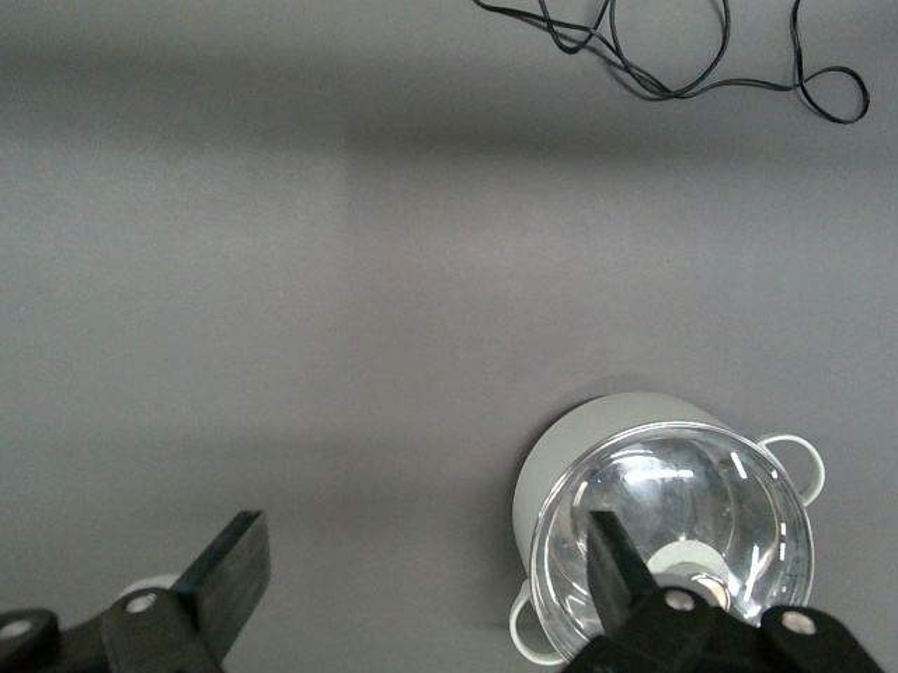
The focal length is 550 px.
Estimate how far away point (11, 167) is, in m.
0.557
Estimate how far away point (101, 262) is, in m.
0.566
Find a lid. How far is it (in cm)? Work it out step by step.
Pixel: (709, 508)
Edges: (530, 556), (802, 505)
Span in the image = sqrt((802 - 530)**2 + (556 - 505)**2) = 277 px
Physical span ~ 24.2 cm
Distance = focal length * physical span / span in the image = 550 * 24.2 / 277 = 48.1 cm
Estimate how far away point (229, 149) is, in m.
0.557
